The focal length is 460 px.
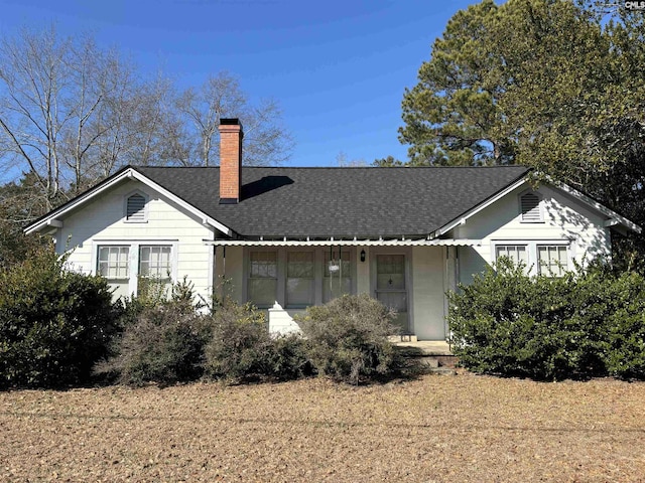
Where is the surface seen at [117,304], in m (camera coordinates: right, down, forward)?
(-4.59, 1.41, 10.38)

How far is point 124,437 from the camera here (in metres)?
6.26

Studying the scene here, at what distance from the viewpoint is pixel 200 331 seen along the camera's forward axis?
955cm

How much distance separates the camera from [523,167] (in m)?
16.3

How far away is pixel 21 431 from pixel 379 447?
4.99 meters

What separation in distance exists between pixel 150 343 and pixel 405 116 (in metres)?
24.0

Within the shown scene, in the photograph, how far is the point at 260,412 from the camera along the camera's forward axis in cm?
750

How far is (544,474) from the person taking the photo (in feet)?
16.4

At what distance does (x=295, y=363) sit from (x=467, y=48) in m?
23.2

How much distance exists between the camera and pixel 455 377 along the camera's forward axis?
32.7ft

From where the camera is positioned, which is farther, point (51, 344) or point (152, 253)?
point (152, 253)

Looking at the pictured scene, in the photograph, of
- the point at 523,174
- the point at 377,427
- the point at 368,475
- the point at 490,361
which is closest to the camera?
the point at 368,475

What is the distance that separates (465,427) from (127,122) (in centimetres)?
2788

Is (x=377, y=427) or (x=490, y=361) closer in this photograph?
(x=377, y=427)

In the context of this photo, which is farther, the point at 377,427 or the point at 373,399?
the point at 373,399

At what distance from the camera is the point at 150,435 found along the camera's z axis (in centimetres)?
634

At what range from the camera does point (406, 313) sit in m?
13.1

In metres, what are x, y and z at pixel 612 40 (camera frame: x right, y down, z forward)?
(6.78, -4.70, 10.85)

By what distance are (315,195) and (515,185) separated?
6049 millimetres

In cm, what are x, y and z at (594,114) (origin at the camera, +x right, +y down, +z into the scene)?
(604, -284, 1032)

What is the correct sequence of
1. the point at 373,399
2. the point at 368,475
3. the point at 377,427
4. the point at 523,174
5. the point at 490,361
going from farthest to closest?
the point at 523,174
the point at 490,361
the point at 373,399
the point at 377,427
the point at 368,475

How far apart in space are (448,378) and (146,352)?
625 centimetres

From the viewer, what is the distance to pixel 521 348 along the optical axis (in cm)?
951
